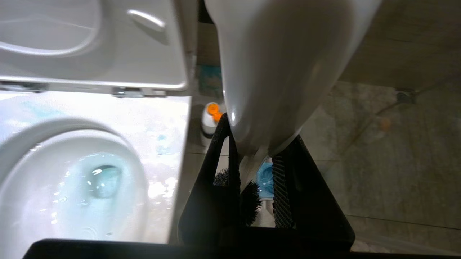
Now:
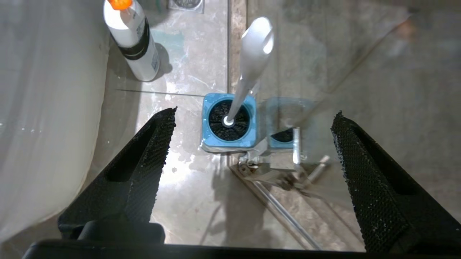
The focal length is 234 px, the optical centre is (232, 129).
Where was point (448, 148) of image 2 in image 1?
[436, 197]
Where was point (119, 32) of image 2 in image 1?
[209, 128]
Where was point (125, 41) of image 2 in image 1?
[210, 131]
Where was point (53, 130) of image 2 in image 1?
hidden
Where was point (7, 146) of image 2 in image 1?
hidden
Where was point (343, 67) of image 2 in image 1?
[348, 135]
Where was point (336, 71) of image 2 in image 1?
[343, 138]
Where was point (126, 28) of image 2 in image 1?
[215, 126]
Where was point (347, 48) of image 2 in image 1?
[350, 120]
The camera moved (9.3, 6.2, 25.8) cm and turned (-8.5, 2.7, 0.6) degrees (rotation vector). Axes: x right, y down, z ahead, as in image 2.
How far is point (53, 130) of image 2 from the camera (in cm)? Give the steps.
In image 1: hidden, so can't triangulate
Depth by eye ~ 39.6 cm
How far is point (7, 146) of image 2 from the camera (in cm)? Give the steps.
In image 1: hidden, so can't triangulate
Depth by eye ~ 25.2 cm
